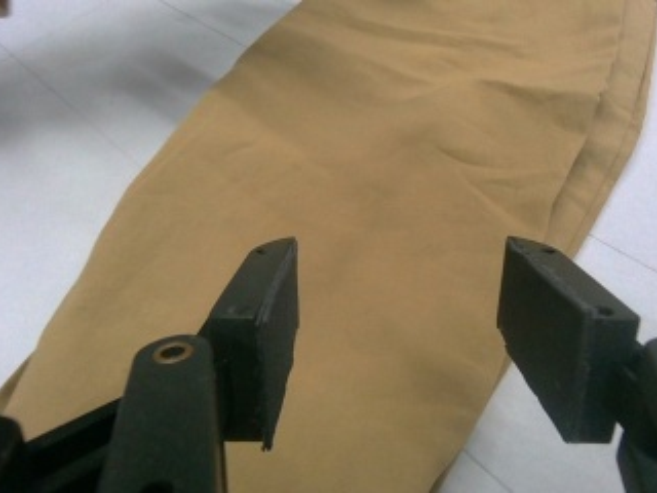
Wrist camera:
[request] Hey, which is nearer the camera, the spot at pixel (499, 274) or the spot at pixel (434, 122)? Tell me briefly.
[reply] The spot at pixel (499, 274), by the look of it.
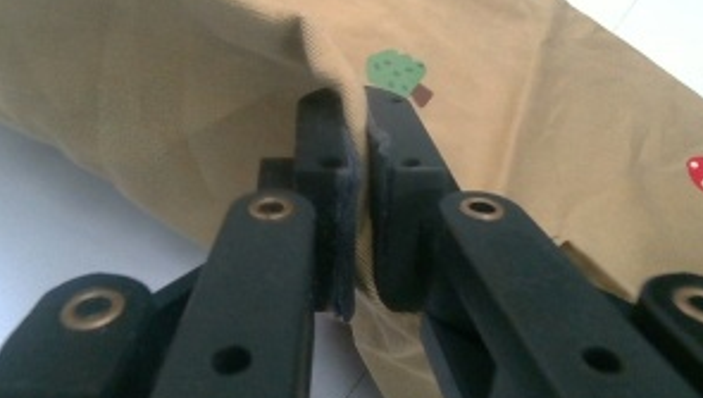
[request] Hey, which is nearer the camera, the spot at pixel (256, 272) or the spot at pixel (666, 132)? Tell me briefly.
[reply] The spot at pixel (256, 272), by the look of it.
